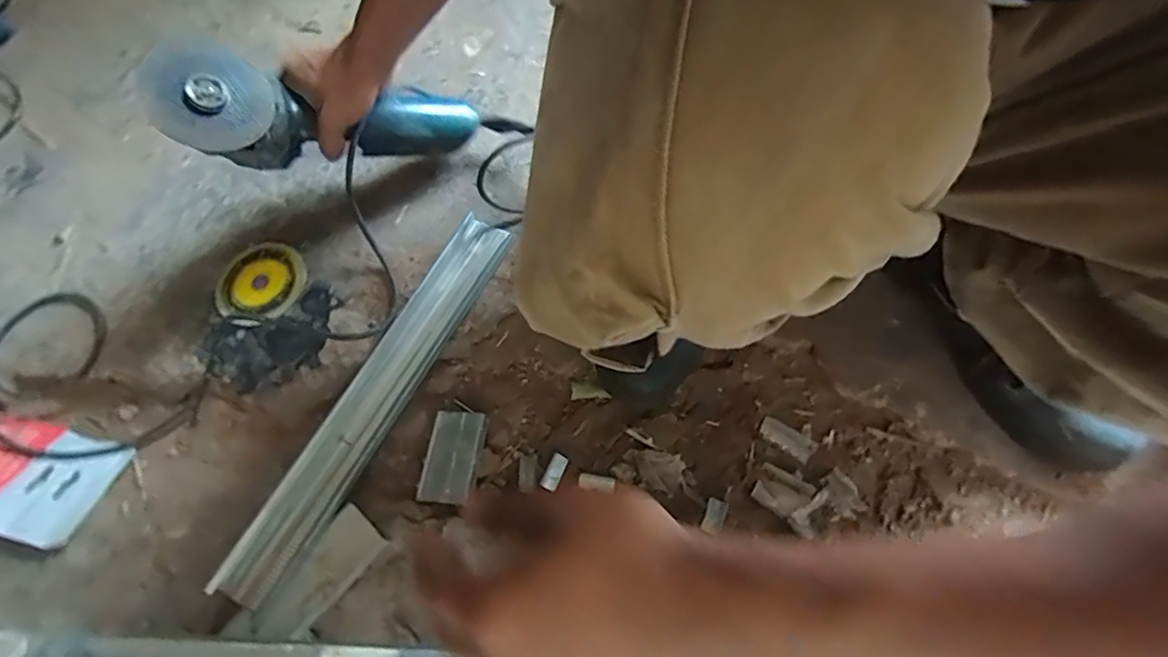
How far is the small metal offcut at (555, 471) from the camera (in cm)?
55.1
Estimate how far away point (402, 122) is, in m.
0.514
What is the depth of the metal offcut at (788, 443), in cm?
56.4
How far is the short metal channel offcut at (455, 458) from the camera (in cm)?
55.1
